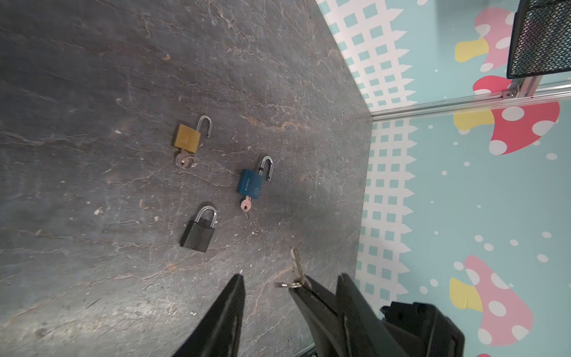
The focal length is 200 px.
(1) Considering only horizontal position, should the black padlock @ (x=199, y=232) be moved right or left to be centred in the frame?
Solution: Right.
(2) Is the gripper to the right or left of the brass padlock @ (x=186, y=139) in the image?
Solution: Right.
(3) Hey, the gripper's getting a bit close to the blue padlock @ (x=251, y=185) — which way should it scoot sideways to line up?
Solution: Left.
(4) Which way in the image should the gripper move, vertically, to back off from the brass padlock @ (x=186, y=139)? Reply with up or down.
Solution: Down.
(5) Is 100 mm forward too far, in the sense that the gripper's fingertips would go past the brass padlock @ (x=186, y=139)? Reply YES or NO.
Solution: NO.
